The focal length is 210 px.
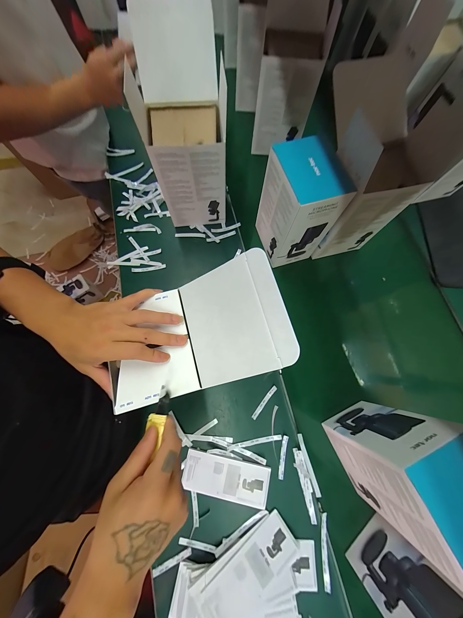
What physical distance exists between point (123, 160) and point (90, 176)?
0.117 meters

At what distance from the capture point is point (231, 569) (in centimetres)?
38.3

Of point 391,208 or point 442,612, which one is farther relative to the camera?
point 391,208

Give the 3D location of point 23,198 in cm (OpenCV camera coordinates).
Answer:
(-153.2, -81.6, 152.5)

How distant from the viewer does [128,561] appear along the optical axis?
17.9 centimetres

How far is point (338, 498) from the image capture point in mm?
513

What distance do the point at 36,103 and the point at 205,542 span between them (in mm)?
972

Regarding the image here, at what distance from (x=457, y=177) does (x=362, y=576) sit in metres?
0.955

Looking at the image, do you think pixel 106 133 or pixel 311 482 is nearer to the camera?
pixel 311 482

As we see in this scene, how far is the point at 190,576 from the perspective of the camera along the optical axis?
0.378m

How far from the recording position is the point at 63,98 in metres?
0.447

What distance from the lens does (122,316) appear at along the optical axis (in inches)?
10.39

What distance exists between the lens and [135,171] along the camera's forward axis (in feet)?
2.163

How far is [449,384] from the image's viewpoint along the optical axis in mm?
1032

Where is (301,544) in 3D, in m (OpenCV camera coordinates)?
(0.137, 0.465, 0.408)

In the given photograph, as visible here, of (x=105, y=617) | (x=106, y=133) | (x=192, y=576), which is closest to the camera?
(x=105, y=617)

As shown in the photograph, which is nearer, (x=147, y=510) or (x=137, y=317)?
(x=147, y=510)

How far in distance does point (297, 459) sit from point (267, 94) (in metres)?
0.904

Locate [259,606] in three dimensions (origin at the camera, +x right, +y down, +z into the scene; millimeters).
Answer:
(49, 522, 363)

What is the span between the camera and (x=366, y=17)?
2.010 feet

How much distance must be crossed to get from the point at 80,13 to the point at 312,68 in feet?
3.016

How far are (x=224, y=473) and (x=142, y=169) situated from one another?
871 mm

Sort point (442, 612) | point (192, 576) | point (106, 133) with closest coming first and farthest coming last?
point (442, 612) < point (192, 576) < point (106, 133)
